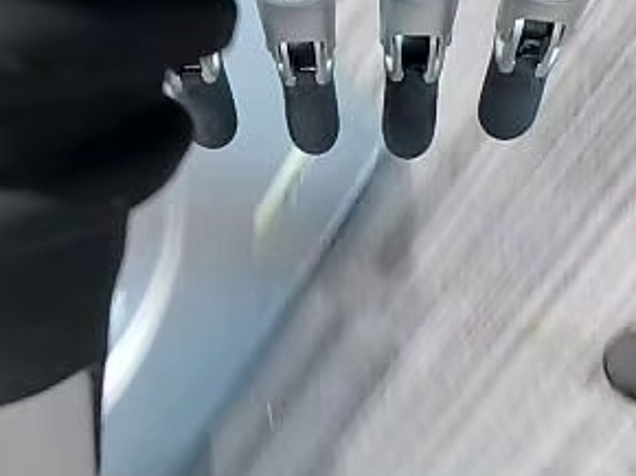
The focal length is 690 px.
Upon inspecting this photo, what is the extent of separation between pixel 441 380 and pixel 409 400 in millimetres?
36

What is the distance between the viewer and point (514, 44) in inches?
5.39

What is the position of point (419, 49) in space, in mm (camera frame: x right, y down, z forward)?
(22, -40, 154)

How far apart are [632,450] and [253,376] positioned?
0.362m

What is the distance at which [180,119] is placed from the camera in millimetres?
70

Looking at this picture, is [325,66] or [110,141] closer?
[110,141]

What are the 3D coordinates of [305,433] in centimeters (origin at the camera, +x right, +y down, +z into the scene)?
(-1.2, 19.1, 65.5)

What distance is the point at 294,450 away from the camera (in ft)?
2.159

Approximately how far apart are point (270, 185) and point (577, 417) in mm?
315

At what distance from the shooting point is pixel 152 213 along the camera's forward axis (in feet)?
1.551

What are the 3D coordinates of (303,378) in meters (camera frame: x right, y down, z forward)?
(-0.014, 0.138, 0.665)

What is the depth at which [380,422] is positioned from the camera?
621mm

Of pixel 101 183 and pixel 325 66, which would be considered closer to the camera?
pixel 101 183

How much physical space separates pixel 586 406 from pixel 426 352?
14.4 centimetres

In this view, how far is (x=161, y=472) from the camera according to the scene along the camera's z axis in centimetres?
69.4

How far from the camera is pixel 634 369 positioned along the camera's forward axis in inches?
20.73

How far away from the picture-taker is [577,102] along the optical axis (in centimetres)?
59.0

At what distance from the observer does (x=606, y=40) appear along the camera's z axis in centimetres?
58.9

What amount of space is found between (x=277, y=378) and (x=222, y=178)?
25.0cm

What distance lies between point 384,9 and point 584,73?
0.504 m
